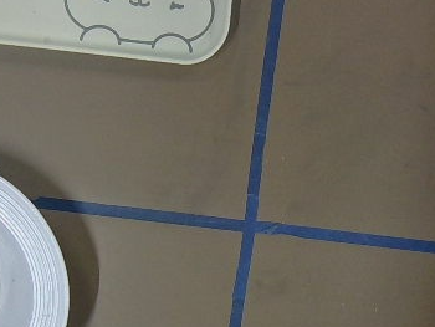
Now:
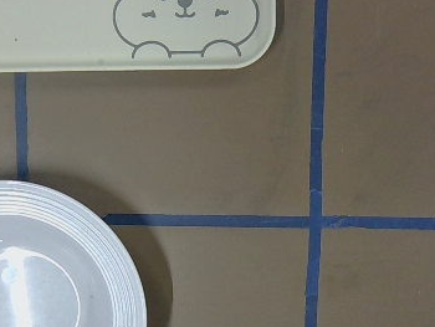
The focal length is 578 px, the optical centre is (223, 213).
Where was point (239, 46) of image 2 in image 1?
[191, 42]
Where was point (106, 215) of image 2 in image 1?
[36, 198]
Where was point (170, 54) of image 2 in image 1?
[120, 41]
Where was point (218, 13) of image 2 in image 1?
[173, 6]
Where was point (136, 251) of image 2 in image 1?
[64, 238]
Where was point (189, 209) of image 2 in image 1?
[124, 201]
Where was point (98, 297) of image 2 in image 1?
[20, 282]
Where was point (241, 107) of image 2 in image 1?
[187, 104]
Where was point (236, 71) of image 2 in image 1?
[186, 67]
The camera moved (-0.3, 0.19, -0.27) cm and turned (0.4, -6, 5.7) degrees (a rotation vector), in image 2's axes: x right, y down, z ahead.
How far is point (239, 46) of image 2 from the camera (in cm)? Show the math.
In image 1: (191, 42)
Lens distortion: small
Without the rotation = (191, 42) rotated by (-0.4, 6, -5.7) degrees = (235, 48)
Disparity in x = 235 - 239 = -4 px, too small to triangulate
Depth ≈ 46.1 cm
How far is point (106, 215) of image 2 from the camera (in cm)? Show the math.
In image 1: (36, 198)
Lens distortion: small
Without the rotation = (36, 198) rotated by (-0.4, 6, -5.7) degrees = (100, 218)
Disparity in x = 100 - 106 = -6 px, too small to triangulate
Depth ≈ 48.8 cm
